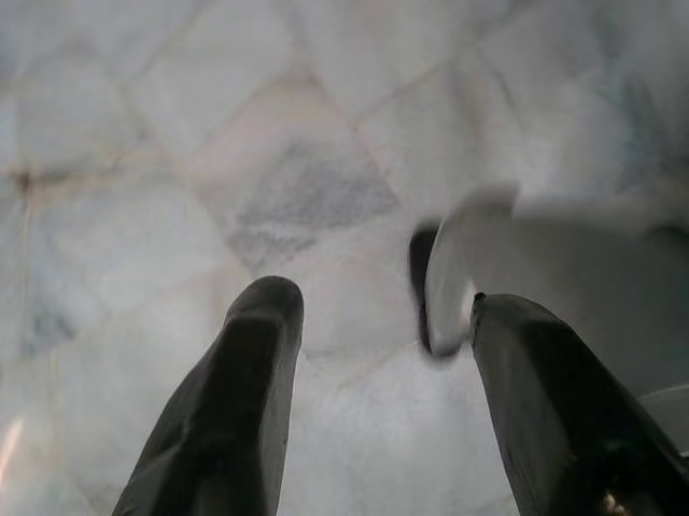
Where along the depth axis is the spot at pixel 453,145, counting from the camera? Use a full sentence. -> The range from the camera to the spot at pixel 453,145 is 60.5 cm.
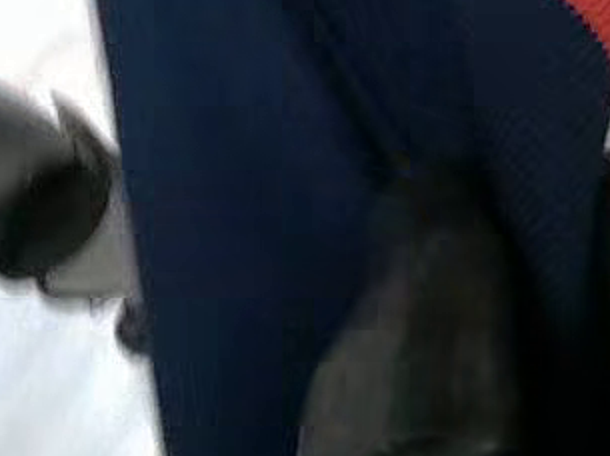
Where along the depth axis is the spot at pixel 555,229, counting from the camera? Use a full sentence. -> The range from the camera to the spot at pixel 555,229 is 6.4 cm.
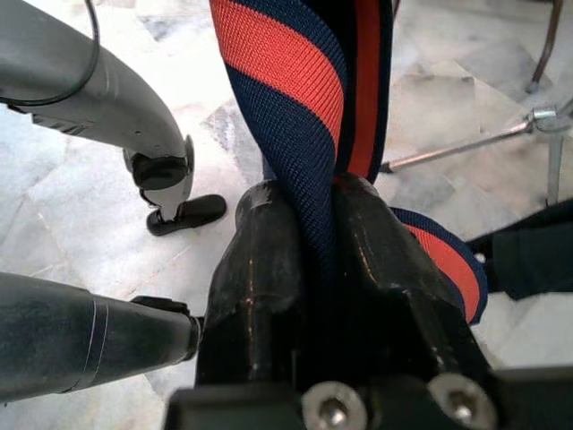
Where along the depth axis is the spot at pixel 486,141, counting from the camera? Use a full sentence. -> The range from the camera to the spot at pixel 486,141 is 76.4 cm.
